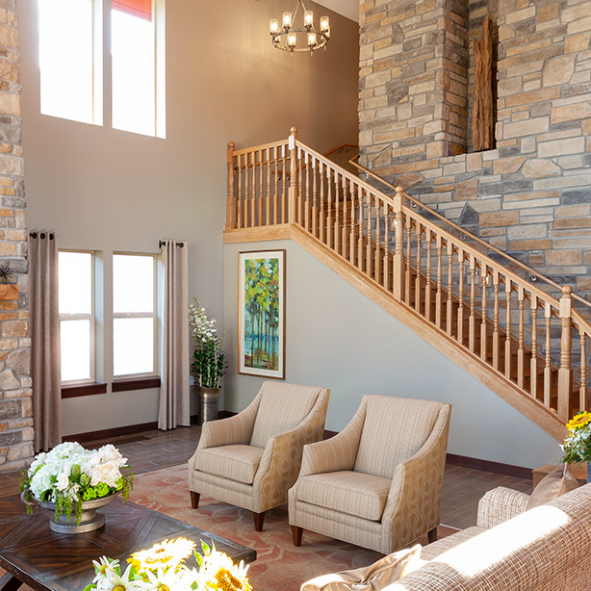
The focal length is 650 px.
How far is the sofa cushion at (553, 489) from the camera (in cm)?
305.3
